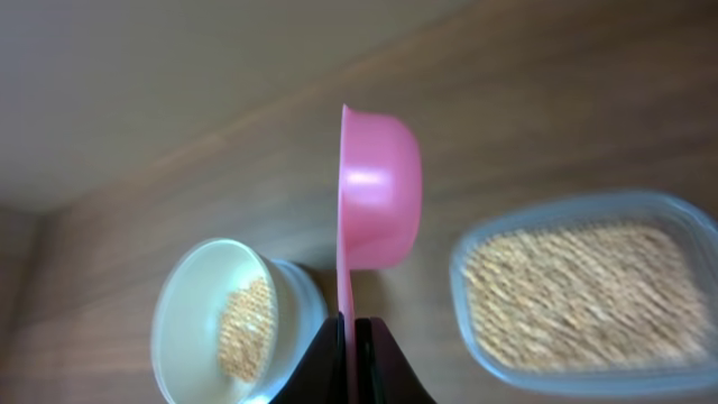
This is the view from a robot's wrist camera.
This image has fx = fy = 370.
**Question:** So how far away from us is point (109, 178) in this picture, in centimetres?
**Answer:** 76.0 cm

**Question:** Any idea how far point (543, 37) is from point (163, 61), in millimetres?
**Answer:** 466 mm

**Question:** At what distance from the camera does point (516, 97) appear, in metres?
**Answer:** 0.370 m

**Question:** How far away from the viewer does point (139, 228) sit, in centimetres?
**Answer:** 65.9 cm

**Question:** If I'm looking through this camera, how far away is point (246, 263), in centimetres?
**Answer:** 40.6 cm

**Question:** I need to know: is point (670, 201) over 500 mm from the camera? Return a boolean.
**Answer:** False

